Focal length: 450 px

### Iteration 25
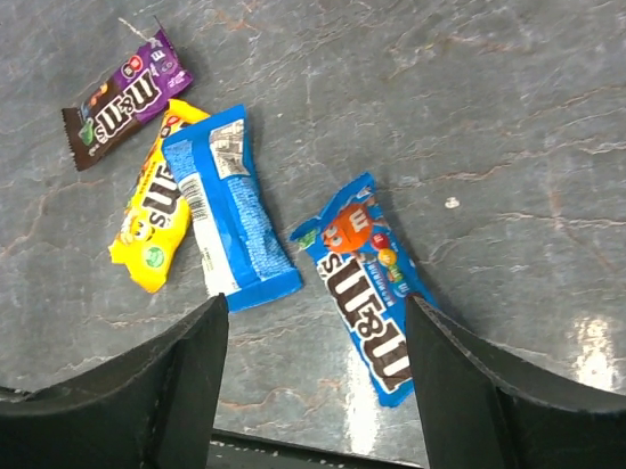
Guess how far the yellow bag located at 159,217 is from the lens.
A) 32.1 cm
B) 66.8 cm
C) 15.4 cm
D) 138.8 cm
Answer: A) 32.1 cm
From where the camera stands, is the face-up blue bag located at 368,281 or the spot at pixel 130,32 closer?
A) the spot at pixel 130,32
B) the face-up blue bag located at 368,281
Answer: B) the face-up blue bag located at 368,281

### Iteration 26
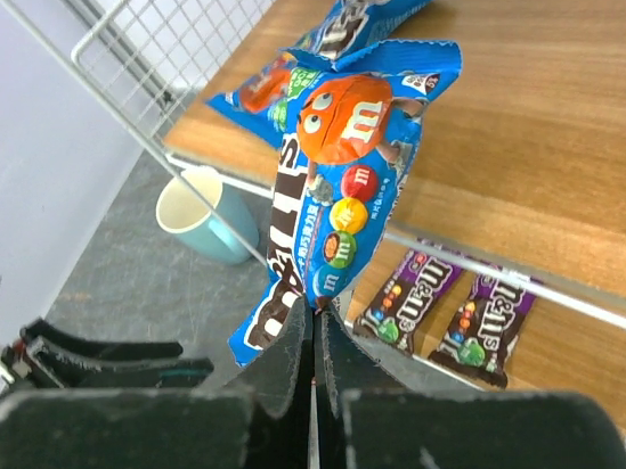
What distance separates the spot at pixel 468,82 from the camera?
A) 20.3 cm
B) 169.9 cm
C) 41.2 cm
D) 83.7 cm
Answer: A) 20.3 cm
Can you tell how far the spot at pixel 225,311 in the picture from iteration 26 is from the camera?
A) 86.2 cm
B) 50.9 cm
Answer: B) 50.9 cm

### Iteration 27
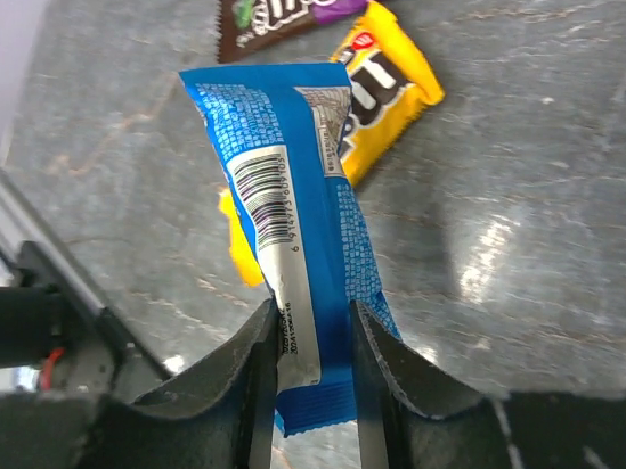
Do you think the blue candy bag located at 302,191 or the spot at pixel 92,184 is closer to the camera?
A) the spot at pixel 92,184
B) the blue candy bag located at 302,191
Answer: B) the blue candy bag located at 302,191
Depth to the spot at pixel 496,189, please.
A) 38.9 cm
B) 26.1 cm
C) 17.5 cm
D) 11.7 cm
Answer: C) 17.5 cm

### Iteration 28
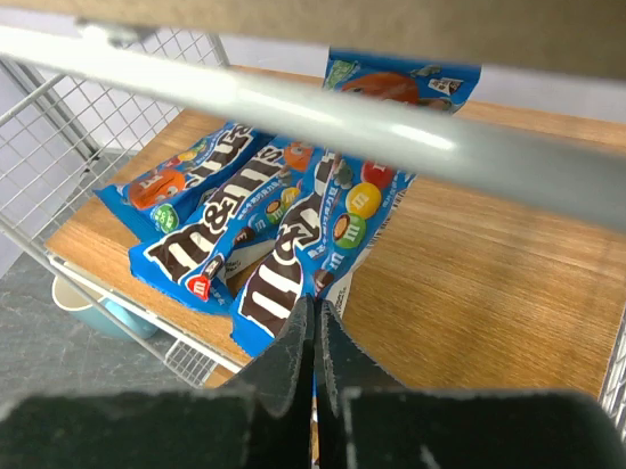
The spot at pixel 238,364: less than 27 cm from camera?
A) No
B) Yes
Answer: B) Yes
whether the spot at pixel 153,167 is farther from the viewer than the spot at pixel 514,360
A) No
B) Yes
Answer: B) Yes
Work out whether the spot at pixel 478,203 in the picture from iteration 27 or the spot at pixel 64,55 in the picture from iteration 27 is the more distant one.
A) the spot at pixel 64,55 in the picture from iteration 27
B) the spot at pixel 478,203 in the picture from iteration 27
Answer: A) the spot at pixel 64,55 in the picture from iteration 27
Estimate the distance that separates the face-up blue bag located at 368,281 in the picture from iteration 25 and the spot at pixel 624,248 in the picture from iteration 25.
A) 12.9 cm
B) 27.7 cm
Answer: A) 12.9 cm
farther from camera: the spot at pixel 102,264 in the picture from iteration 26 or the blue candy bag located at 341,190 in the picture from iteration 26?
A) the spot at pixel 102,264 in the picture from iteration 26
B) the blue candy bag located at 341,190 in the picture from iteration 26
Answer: A) the spot at pixel 102,264 in the picture from iteration 26
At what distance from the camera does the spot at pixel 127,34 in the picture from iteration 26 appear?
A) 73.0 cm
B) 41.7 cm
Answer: A) 73.0 cm
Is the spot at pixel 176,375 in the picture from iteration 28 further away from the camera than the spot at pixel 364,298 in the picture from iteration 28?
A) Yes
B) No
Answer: A) Yes
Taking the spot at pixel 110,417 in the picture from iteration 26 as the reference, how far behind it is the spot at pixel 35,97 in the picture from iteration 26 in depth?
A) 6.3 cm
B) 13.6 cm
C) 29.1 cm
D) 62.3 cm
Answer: D) 62.3 cm
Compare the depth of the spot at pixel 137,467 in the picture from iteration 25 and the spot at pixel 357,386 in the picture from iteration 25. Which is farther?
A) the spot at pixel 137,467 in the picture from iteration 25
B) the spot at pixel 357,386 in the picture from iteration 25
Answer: B) the spot at pixel 357,386 in the picture from iteration 25
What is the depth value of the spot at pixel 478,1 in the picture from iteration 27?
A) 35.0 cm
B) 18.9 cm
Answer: B) 18.9 cm
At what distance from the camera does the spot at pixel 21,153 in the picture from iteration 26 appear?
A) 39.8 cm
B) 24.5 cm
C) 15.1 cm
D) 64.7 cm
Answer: D) 64.7 cm
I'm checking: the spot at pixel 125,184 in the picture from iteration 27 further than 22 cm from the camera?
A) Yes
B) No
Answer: A) Yes
